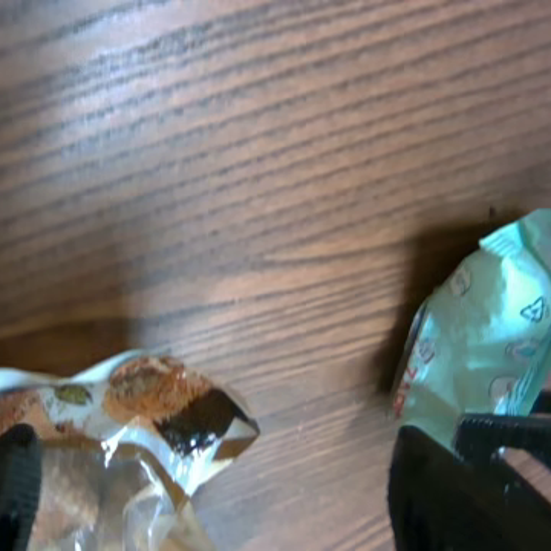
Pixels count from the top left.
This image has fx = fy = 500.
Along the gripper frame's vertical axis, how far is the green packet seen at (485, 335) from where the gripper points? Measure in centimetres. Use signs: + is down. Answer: 3.4
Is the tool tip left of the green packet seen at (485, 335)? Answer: Yes
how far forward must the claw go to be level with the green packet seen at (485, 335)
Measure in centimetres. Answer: 9.4
